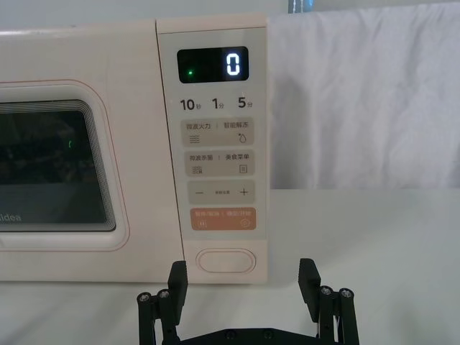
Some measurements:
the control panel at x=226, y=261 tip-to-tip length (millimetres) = 236
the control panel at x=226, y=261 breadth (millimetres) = 79
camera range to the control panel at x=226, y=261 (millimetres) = 273
